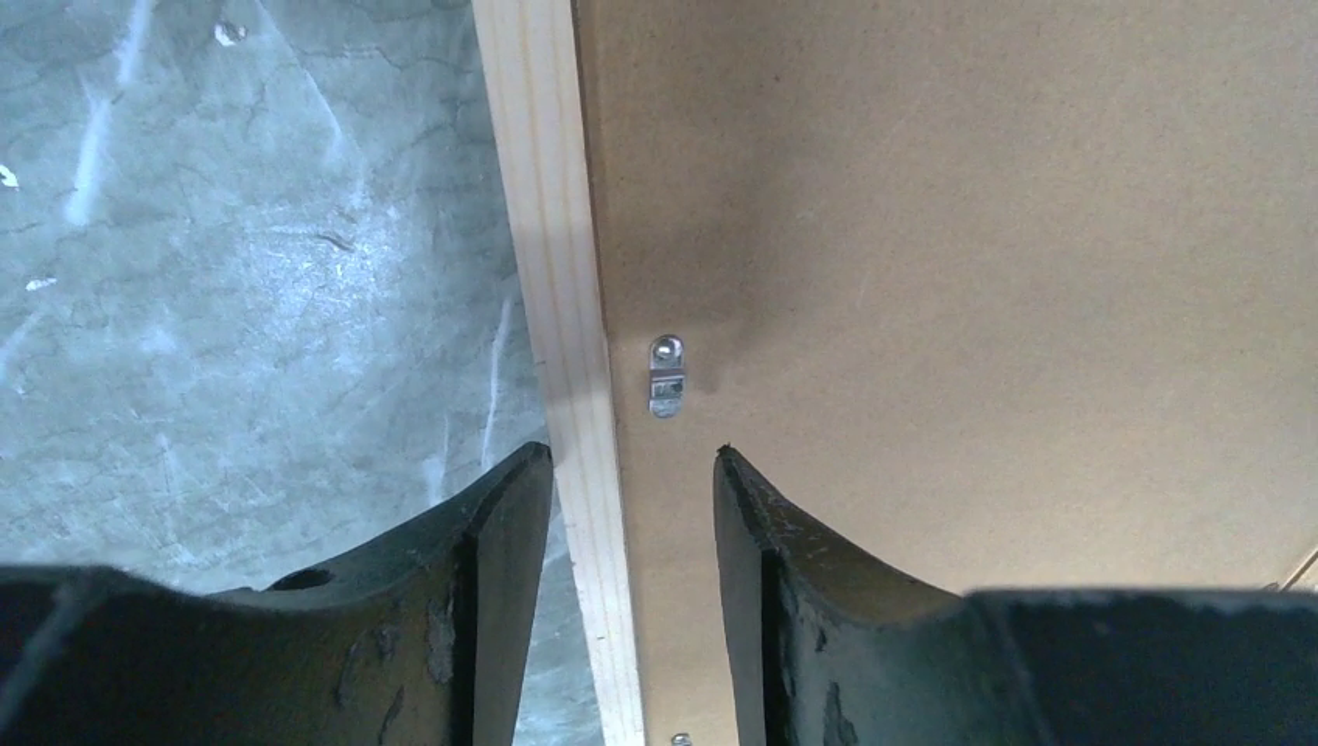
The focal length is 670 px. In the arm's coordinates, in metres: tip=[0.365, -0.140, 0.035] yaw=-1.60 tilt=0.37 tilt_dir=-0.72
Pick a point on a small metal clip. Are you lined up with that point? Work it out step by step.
Small metal clip: pixel (665, 348)
Spot straight below the gripper: (623, 436)
Error right in the picture ≈ 0.014 m
Error up in the picture ≈ 0.014 m
Picture right, in the arm's axes = (cos(yaw), sin(yaw)) = (cos(-1.60), sin(-1.60)) = (-0.029, -1.000)
Picture up, in the arm's axes = (-sin(yaw), cos(yaw)) = (1.000, -0.029)
Move = error right × picture right + error up × picture up = 0.014 × (-0.029, -1.000) + 0.014 × (1.000, -0.029) = (0.014, -0.014) m
Target = tip + move = (0.365, -0.140) + (0.014, -0.014) = (0.379, -0.154) m
Distance to move = √(0.014² + (-0.014)²) = 0.01980 m
Lined up (within 0.02 m)? 0.01980 < 0.02, so yes
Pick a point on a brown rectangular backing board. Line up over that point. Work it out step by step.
Brown rectangular backing board: pixel (958, 216)
Spot straight below the gripper: (623, 436)
Error right in the picture ≈ 0.080 m
Error up in the picture ≈ 0.043 m
Picture right, in the arm's axes = (cos(yaw), sin(yaw)) = (cos(-1.60), sin(-1.60)) = (-0.029, -1.000)
Picture up, in the arm's axes = (-sin(yaw), cos(yaw)) = (1.000, -0.029)
Move = error right × picture right + error up × picture up = 0.080 × (-0.029, -1.000) + 0.043 × (1.000, -0.029) = (0.041, -0.081) m
Target = tip + move = (0.365, -0.140) + (0.041, -0.081) = (0.406, -0.221) m
Distance to move = √(0.041² + (-0.081)²) = 0.091 m
Lined up to begin with (within 0.02 m)? 0.091 ≥ 0.02, so no
